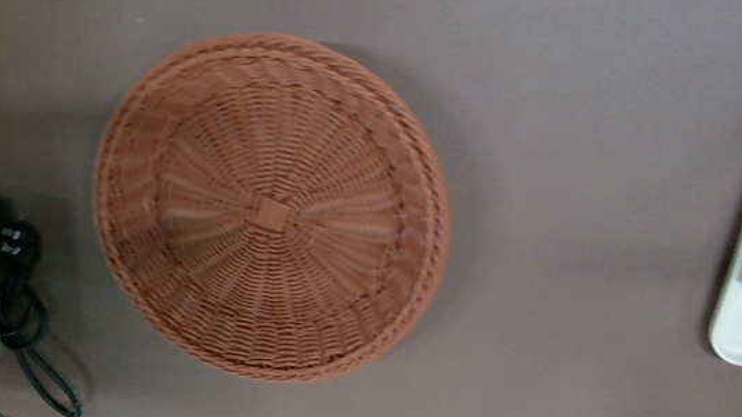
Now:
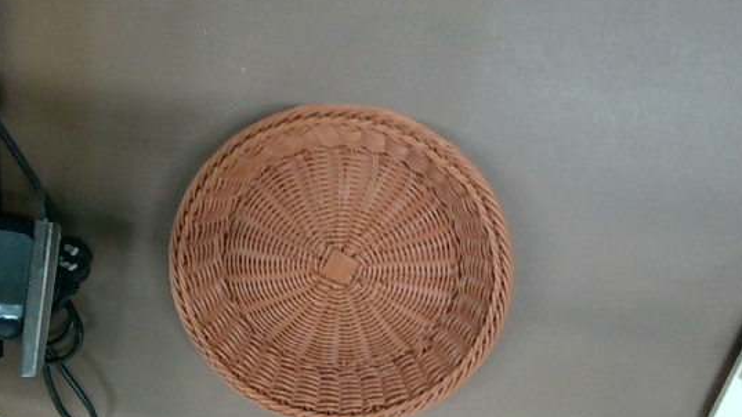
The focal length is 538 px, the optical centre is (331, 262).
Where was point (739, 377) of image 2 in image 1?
[738, 280]
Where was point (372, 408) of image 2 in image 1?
[329, 357]
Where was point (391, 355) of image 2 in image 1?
[347, 301]
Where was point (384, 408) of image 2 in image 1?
[341, 356]
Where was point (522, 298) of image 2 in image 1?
[477, 223]
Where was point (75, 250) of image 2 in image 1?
[16, 234]
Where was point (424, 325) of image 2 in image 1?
[374, 265]
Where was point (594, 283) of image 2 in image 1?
[554, 196]
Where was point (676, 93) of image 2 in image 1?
out of view
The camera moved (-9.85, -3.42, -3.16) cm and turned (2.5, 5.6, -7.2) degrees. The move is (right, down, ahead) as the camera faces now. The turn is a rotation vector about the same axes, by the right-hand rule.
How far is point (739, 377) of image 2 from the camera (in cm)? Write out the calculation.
Match in image 1: (738, 280)
Lens distortion: small
Corrected for the turn = (738, 280) rotated by (-2.5, -5.6, 7.2) degrees = (656, 346)
Parallax in x = 656 - 739 = -83 px
Pixels from centre = 656 - 331 = 325 px
Depth = (focal length · move right - pixels from centre · move ahead) / parallax = (538 · (-9.85) - 325 · (-3.16)) / (-83) = (-5299.3 - (-1027)) / (-83) = -4272.3 / (-83) = 51.5 cm
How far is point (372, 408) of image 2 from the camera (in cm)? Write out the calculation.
Match in image 1: (329, 357)
Lens distortion: small
Corrected for the turn = (329, 357) rotated by (-2.5, -5.6, 7.2) degrees = (263, 378)
Parallax in x = 263 - 372 = -109 px
Pixels from centre = 263 - 331 = -68 px
Depth = (focal length · move right - pixels from centre · move ahead) / parallax = (538 · (-9.85) - (-68) · (-3.16)) / (-109) = (-5299.3 - 214.88) / (-109) = -5514.18 / (-109) = 50.6 cm
